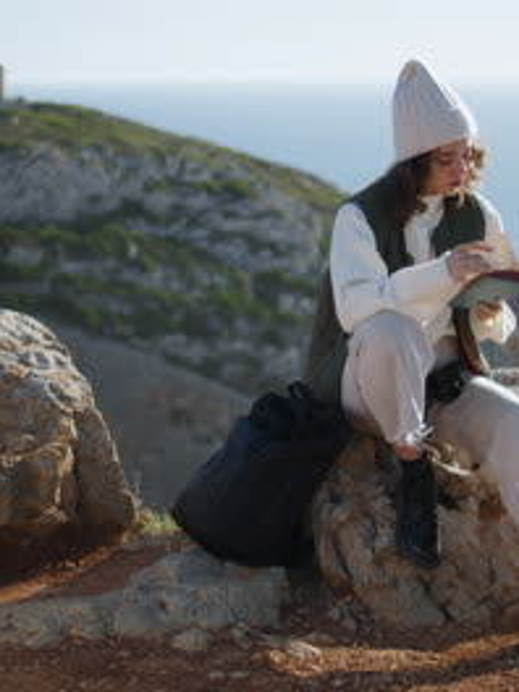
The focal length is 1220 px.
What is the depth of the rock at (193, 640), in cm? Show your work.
Endpoints: (170, 640), (211, 640)
Physical size ≈ 17.4 cm
Apparent size = 211 − 170 = 41 px
Depth = focal length × physical size ÷ apparent size = 1220 × 17.4 ÷ 41 = 517.8 cm
